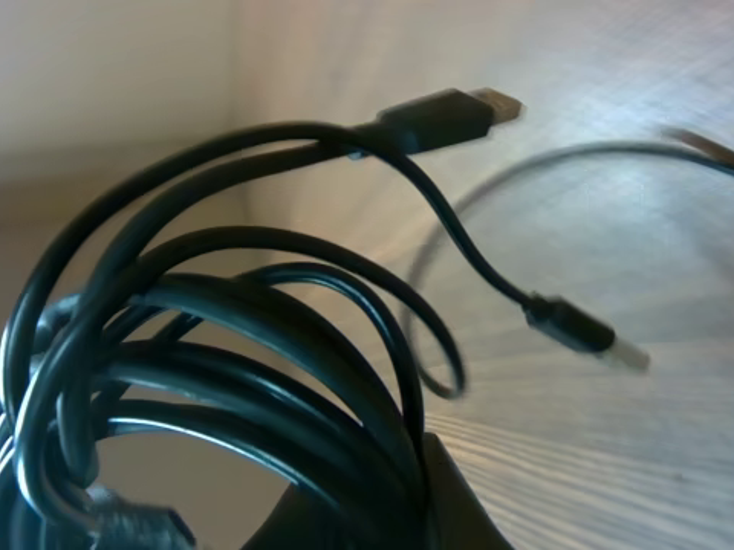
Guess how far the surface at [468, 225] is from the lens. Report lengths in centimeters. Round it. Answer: ~27 cm
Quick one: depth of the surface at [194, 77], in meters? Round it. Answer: ~0.76 m
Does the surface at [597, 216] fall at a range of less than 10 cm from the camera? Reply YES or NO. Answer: NO
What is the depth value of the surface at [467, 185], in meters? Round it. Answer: ~0.26 m
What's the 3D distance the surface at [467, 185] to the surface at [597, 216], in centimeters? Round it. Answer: ~9 cm
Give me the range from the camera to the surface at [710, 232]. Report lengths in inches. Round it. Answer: ~6 in
